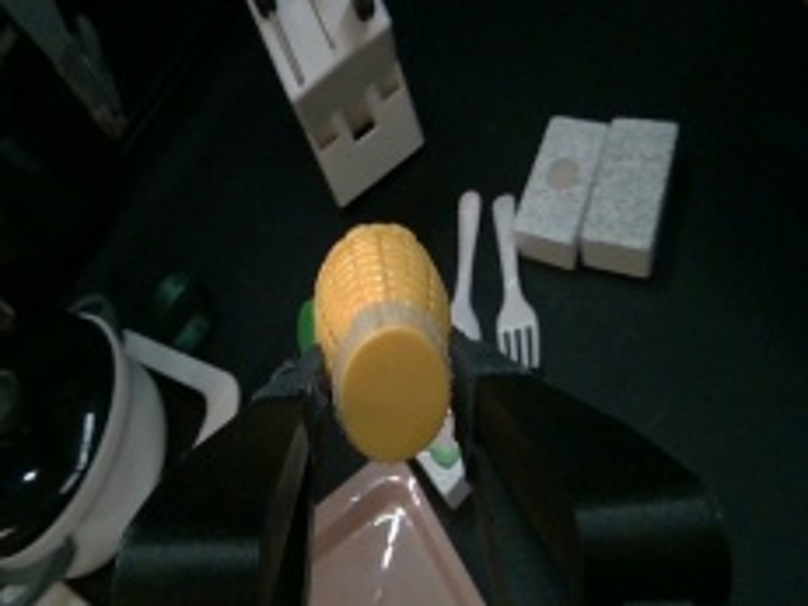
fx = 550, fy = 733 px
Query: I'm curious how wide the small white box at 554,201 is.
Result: 0.037 metres
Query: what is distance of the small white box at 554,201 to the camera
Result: 0.328 metres
